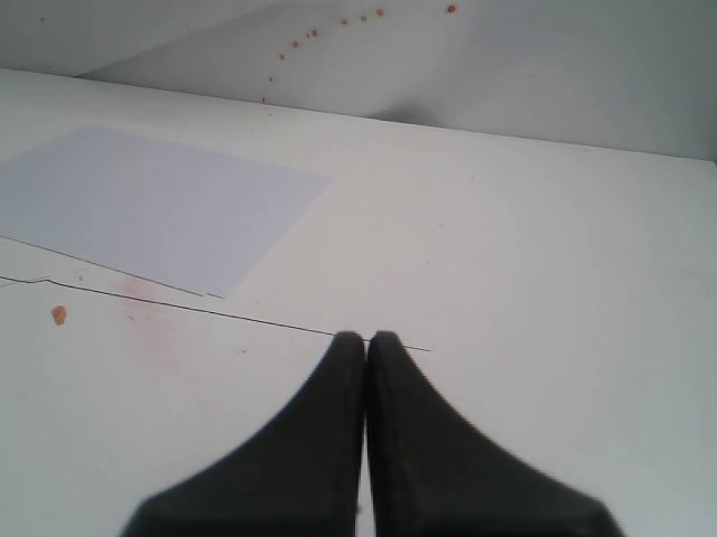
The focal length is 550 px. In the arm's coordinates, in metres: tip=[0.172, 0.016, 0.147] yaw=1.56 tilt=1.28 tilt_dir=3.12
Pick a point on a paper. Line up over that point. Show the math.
Paper: at (147, 201)
Going straight down, the gripper lands: below the picture
Error right in the picture: about -0.183 m
Error up in the picture: about 0.353 m
Picture right, in the arm's axes = (cos(yaw), sin(yaw)) = (cos(1.56), sin(1.56)) = (0.011, 1.000)
Picture up, in the arm's axes = (-sin(yaw), cos(yaw)) = (-1.000, 0.011)
Move = error right * picture right + error up * picture up = -0.183 * (0.011, 1.000) + 0.353 * (-1.000, 0.011) = (-0.355, -0.179) m
New position = tip + move = (0.172, 0.016) + (-0.355, -0.179) = (-0.183, -0.163) m
Distance to move = sqrt((-0.355)^2 + (-0.179)^2) = 0.398 m
Lined up to begin with (within 0.02 m)? 0.398 >= 0.02, so no
